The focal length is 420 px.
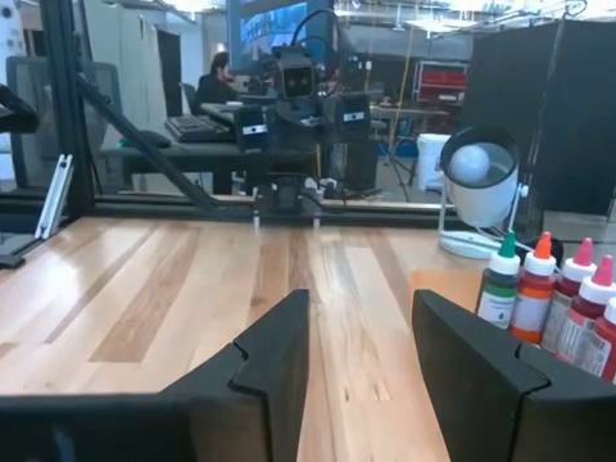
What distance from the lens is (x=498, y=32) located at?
383.8 cm

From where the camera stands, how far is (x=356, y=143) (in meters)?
0.601

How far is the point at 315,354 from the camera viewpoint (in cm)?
39.9

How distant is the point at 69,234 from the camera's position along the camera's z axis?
26.16 inches

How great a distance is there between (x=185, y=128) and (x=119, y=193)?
420 mm

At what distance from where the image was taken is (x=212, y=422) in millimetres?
40

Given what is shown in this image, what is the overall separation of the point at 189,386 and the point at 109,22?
454.2 cm

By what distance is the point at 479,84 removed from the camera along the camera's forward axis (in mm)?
4050

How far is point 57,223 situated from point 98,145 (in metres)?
0.181

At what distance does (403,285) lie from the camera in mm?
546

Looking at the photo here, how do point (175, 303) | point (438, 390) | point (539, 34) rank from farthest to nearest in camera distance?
1. point (539, 34)
2. point (175, 303)
3. point (438, 390)

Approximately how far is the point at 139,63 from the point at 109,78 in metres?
2.415

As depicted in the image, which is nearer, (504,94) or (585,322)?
(585,322)

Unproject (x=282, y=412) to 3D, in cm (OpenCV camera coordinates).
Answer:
(-0.4, 3.1, 7.1)

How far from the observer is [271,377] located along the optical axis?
0.064 metres

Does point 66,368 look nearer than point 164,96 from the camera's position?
Yes

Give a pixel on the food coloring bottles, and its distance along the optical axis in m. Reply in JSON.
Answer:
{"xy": [535, 306], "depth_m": 0.402}

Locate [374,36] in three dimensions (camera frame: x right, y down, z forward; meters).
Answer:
(0.736, -2.158, 4.622)
